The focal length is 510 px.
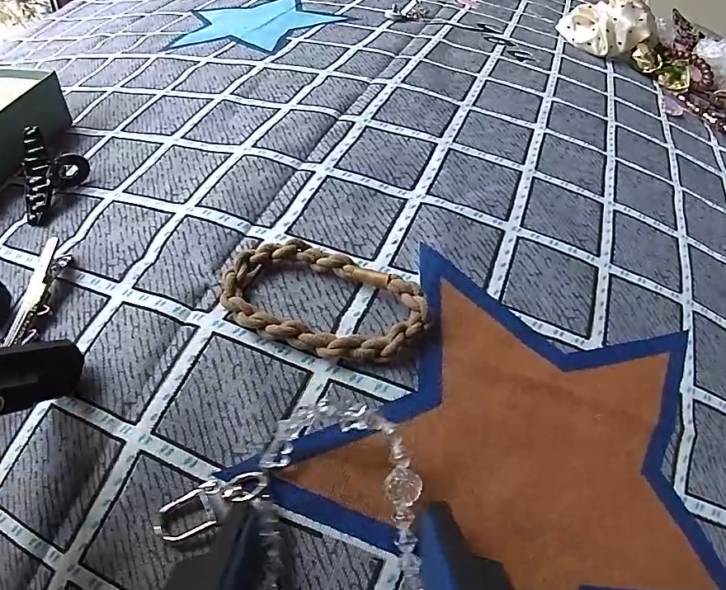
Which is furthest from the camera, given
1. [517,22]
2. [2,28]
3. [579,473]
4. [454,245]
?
[2,28]

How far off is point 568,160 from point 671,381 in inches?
4.78

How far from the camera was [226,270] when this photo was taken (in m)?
0.169

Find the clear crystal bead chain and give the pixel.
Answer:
(400,489)

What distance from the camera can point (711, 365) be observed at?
6.27 inches

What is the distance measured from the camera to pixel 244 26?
0.318m

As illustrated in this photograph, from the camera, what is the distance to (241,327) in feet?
0.516

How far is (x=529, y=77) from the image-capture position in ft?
0.946

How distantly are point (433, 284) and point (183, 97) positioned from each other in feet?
0.589

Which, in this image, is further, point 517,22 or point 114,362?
point 517,22

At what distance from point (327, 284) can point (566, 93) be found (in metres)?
0.214

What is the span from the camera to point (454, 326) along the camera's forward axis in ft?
0.528

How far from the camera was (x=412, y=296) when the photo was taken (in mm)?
155

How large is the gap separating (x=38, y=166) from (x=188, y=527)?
0.552ft

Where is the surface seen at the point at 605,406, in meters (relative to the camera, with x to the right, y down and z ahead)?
(0.078, 0.032, 0.146)

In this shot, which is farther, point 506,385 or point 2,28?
point 2,28

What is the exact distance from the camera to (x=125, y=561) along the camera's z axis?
10.8 cm

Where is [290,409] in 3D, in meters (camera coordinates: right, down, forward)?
(-0.020, 0.032, 0.140)
